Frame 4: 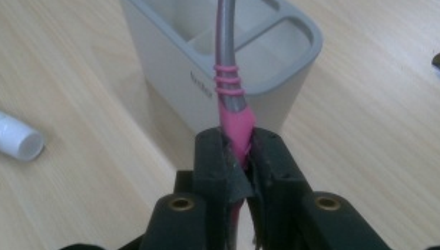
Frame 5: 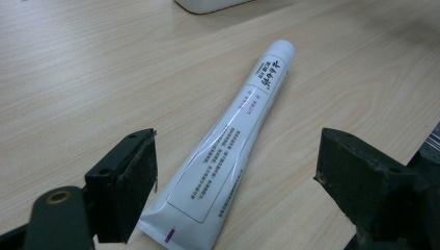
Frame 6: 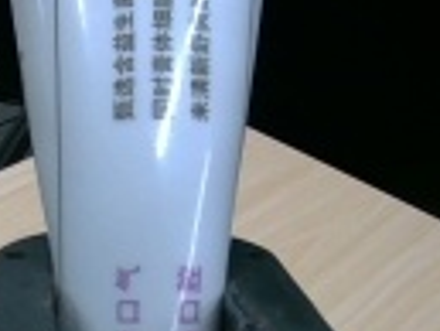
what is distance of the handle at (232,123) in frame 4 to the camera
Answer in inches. Approximately 3.5 inches.
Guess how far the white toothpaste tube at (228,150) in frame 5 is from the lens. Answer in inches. Approximately 5.8 inches.
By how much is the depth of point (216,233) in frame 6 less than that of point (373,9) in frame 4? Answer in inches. 11.0 inches.
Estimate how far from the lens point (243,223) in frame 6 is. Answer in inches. Approximately 18.5 inches.
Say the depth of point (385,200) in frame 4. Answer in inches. Approximately 10.4 inches.
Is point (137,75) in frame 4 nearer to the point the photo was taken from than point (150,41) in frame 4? No.
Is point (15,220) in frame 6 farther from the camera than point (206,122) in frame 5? Yes.
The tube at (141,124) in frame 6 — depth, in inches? Approximately 3.4 inches.
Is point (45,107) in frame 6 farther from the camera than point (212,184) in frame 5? No.
